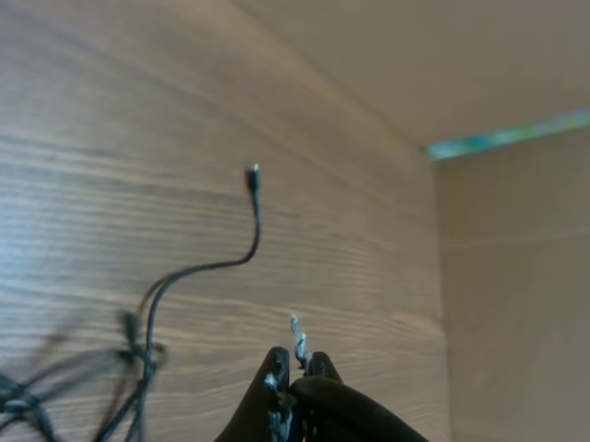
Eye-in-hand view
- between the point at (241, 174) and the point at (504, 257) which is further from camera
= point at (504, 257)
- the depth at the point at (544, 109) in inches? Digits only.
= 30.5
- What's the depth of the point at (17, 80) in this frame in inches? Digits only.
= 12.9
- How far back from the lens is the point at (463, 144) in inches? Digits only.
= 37.2
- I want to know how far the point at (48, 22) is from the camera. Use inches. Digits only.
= 13.8
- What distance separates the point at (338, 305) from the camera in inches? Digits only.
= 24.0
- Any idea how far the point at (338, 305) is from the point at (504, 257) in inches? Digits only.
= 17.5
